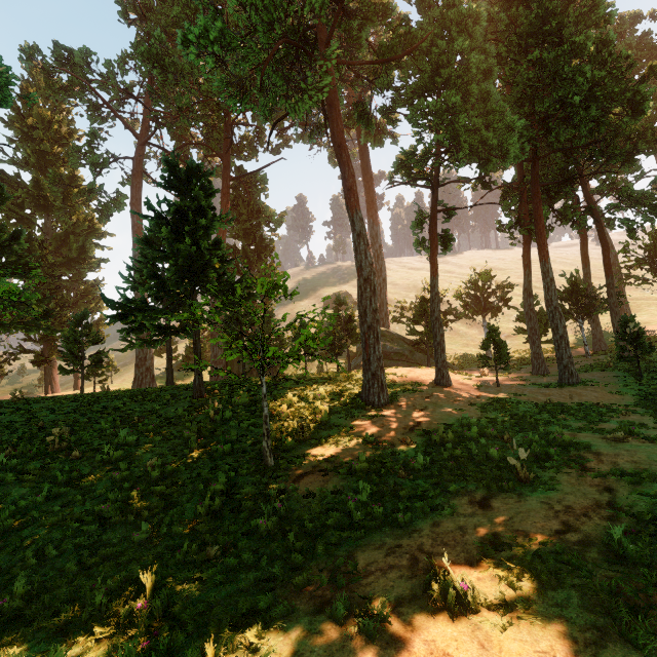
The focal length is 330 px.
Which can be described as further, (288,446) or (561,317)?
(561,317)

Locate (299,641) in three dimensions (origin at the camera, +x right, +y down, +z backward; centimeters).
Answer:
(-33, 358, -376)

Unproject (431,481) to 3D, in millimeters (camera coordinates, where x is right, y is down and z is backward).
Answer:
(2434, 3621, -7750)

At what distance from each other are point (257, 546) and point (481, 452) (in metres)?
6.20

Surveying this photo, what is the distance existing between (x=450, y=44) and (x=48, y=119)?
4501cm

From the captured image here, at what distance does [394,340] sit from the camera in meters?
31.1

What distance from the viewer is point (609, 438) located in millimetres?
9289

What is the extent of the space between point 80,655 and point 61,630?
735 mm

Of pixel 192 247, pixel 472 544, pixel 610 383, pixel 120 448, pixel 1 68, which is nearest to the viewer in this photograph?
pixel 472 544

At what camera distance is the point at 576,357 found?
27922 millimetres

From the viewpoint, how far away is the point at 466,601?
3850 mm

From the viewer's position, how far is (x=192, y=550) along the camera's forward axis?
575 centimetres

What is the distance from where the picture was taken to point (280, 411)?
490 inches

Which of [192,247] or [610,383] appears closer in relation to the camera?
[192,247]

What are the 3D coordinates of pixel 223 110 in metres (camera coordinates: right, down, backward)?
(-10.23, -21.21, -31.94)

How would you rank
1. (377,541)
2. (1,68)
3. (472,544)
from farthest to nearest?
(1,68) → (377,541) → (472,544)

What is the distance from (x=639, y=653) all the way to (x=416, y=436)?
25.5 feet

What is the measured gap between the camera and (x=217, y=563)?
5512mm

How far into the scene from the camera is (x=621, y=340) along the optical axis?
62.7ft

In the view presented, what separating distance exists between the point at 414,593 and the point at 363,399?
10245mm

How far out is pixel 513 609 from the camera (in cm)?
378

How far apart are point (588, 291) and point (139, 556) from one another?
36224 mm

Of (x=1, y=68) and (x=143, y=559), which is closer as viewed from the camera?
(x=143, y=559)
